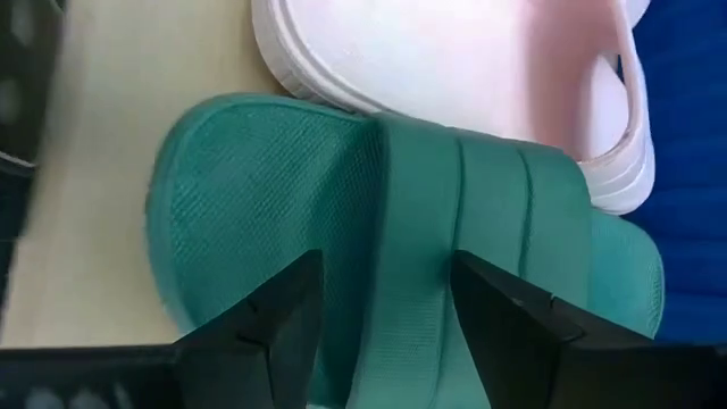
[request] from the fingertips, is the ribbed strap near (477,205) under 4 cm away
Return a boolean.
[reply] true
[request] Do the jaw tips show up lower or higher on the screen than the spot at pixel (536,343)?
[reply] higher
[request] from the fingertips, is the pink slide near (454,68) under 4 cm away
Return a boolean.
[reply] false
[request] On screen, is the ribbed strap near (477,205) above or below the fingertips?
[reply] above
